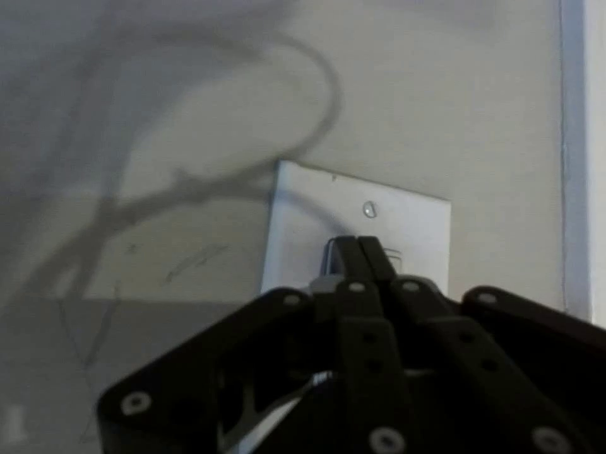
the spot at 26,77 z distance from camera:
0.158 m
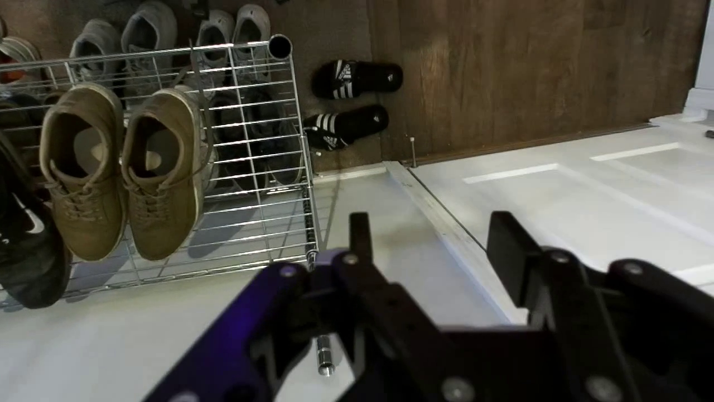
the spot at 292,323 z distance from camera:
0.112 m
